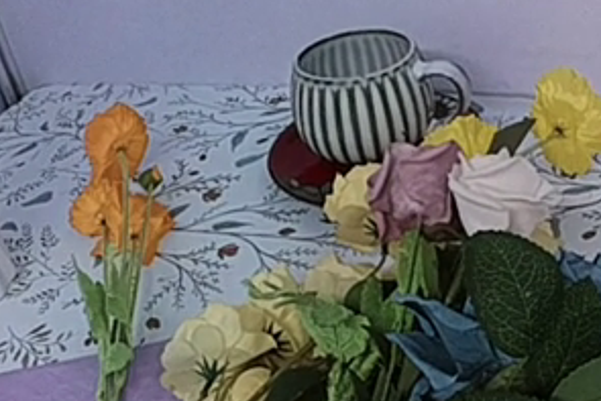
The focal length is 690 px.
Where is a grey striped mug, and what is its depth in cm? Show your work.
Pixel: (363, 82)
Endpoints: (295, 125), (437, 59)
Size in the image = sqrt((437 - 295)^2 + (125 - 59)^2) = 157 px
Real size ≈ 10.8 cm
Distance = focal length * real size / size in the image = 690 * 10.8 / 157 = 47.5 cm
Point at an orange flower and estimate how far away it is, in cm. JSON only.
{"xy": [115, 133], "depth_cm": 50.6}
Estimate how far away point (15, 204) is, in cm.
56.2
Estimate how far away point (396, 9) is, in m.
0.559
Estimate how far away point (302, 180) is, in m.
0.485
